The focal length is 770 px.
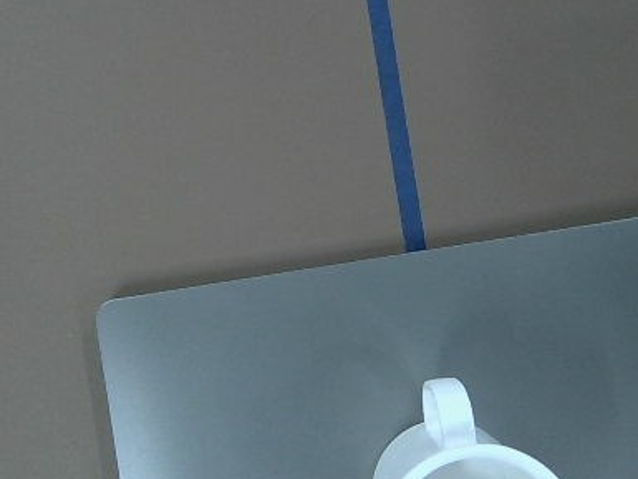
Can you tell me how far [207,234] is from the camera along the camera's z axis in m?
0.373

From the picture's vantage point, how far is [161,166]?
37.2 cm

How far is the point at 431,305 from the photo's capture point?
37.2 cm

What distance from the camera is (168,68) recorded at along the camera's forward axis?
1.220 ft

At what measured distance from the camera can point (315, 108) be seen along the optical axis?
375 millimetres

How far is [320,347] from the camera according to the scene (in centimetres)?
37.0

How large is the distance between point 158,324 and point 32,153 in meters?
0.105

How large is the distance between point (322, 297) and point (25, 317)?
14.5 cm

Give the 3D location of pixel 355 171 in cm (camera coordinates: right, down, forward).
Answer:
(1.7, -3.3, 37.6)

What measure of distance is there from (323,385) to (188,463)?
0.075m

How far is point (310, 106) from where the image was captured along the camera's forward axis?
375 millimetres

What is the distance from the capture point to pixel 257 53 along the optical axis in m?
0.374

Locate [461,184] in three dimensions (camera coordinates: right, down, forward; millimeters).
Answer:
(68, -26, 378)

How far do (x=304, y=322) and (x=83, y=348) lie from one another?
0.356 ft

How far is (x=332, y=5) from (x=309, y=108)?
0.168 ft

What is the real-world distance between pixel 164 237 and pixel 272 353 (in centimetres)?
7.7

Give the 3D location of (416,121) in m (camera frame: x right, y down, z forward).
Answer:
(0.047, -0.057, 0.377)

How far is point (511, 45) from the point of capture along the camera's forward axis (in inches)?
14.93
